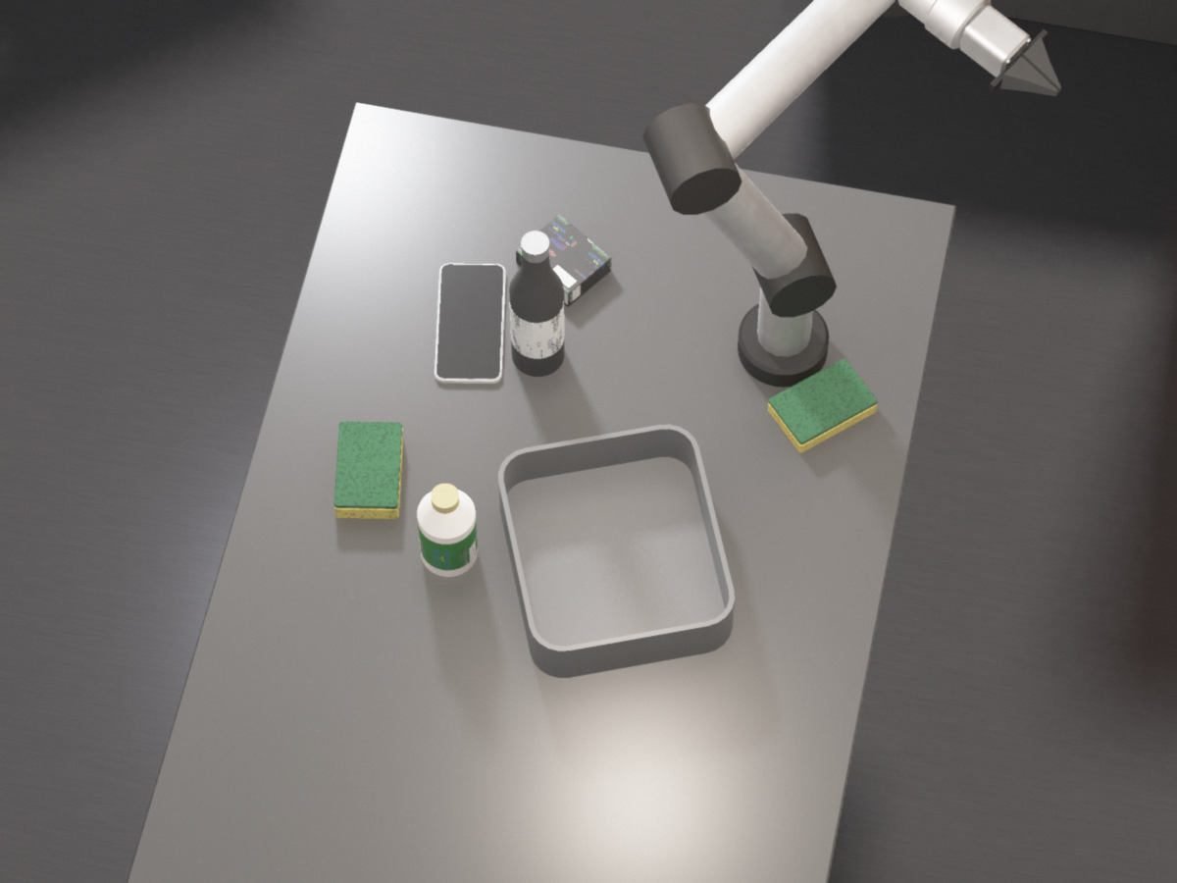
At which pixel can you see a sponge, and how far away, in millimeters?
(369, 470), 4000 millimeters

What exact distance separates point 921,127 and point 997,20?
4.624 ft

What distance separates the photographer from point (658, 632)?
12.662ft

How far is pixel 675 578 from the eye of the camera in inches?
155.98

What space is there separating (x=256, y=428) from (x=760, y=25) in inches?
38.83

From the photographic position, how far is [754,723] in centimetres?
387.8

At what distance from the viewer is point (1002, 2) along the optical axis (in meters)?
5.31

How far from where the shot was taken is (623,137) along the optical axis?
206.31 inches

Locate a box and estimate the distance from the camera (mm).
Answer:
(573, 258), 4139 mm

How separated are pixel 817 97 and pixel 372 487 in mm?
1510

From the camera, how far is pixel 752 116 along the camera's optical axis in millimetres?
3725

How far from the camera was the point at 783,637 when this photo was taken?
12.891 feet

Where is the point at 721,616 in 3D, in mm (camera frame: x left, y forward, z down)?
(-142, 3869, 187)

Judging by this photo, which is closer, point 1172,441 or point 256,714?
point 256,714

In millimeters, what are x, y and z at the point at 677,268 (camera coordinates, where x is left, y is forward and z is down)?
(-102, 4165, -199)

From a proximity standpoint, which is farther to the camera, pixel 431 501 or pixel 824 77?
pixel 824 77

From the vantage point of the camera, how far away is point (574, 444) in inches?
156.54

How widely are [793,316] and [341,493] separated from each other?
1.746 ft

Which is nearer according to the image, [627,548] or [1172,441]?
[627,548]
